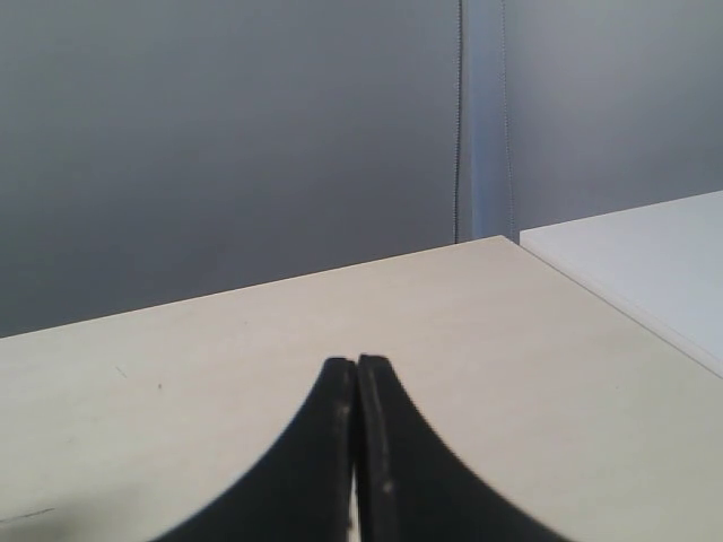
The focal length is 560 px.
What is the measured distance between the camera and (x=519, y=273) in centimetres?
64.5

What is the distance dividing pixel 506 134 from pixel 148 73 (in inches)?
21.58

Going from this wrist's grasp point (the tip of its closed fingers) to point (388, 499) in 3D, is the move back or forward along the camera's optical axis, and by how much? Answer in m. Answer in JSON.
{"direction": "back", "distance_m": 0.052}

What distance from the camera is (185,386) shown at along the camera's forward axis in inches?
20.19

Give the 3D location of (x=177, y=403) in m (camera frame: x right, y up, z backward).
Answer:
(-0.160, -0.137, -0.491)

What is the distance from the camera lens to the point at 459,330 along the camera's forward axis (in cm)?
54.9

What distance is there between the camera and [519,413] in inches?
16.95

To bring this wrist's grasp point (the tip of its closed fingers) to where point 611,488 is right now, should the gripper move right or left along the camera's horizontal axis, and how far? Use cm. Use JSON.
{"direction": "right", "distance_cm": 16.0}

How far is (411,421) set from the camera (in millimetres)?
89

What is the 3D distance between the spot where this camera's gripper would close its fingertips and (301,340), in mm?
453

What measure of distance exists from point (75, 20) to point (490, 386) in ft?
2.356

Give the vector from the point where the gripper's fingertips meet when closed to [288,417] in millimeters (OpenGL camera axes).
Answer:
(-58, -107, -337)

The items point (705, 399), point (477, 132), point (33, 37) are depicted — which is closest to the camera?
point (705, 399)

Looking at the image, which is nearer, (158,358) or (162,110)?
(158,358)

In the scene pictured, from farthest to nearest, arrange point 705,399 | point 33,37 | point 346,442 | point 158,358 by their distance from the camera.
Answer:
point 33,37, point 158,358, point 705,399, point 346,442

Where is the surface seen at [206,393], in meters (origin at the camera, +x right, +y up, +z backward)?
(-0.138, -0.131, -0.500)

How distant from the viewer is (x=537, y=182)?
2.989 ft

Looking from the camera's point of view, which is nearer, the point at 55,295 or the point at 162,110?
the point at 162,110

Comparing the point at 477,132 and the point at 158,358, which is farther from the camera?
the point at 477,132

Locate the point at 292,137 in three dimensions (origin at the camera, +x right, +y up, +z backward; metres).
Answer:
(-0.106, 0.171, -0.863)

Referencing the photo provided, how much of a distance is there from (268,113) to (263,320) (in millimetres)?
368

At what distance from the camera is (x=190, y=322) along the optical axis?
0.625 metres

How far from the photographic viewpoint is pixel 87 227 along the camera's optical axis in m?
0.878

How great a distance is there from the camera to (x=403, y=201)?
36.78 inches

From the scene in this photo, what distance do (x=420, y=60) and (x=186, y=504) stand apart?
681mm

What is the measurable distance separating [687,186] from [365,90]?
54.9 centimetres

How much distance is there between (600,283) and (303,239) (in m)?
0.493
